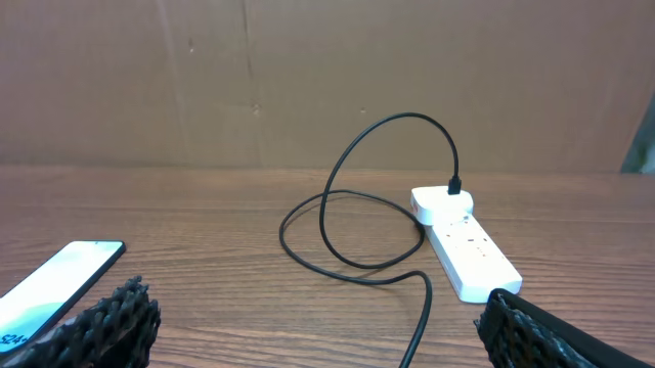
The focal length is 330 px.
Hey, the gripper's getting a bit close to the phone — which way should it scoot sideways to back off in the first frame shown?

Right

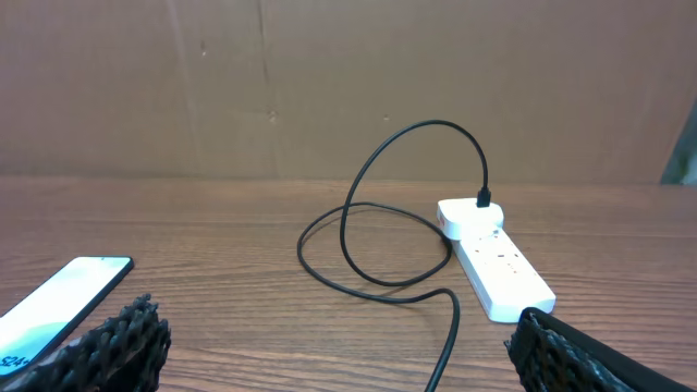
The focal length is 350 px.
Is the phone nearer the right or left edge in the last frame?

Left

